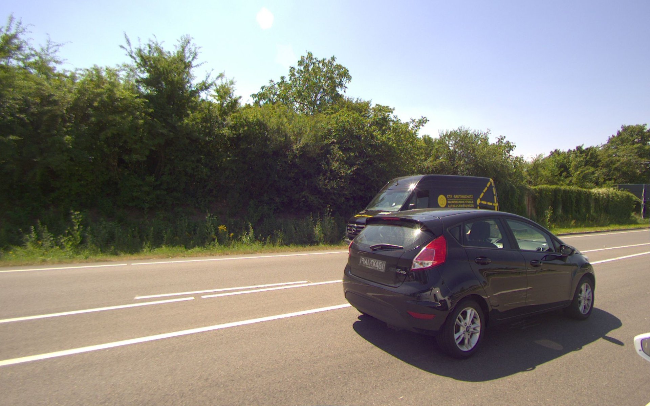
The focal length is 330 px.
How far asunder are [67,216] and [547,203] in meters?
27.1

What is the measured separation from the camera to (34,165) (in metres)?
12.0

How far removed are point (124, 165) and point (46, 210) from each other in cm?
369

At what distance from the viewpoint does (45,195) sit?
12837mm

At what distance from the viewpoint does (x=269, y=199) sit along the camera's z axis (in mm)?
16067

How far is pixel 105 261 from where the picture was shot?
330 inches

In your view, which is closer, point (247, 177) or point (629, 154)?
point (247, 177)

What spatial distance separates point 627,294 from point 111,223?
14.4 meters

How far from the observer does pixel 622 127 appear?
43.5 metres

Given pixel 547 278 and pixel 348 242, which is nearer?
pixel 348 242

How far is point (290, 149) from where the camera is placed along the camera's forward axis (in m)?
16.2

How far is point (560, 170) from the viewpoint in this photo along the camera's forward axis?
39316mm

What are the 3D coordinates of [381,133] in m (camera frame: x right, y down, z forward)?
(2.89, -3.73, 17.88)

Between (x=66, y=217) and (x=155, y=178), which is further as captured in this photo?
(x=155, y=178)

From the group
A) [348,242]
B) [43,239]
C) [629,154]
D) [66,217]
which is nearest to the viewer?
[348,242]

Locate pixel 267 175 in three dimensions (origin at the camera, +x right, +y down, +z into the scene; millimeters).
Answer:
(-2830, -1392, 15821)

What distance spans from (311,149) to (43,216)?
10529mm

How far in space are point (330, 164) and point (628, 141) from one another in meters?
47.1

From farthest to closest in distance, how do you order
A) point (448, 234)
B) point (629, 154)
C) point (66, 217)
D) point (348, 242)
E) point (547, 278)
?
point (629, 154), point (66, 217), point (547, 278), point (448, 234), point (348, 242)

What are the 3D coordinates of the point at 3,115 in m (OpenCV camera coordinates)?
(-10.75, -2.87, 11.04)

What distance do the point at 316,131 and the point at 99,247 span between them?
9.80m

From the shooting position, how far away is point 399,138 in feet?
59.4

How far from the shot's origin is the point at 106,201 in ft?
44.7
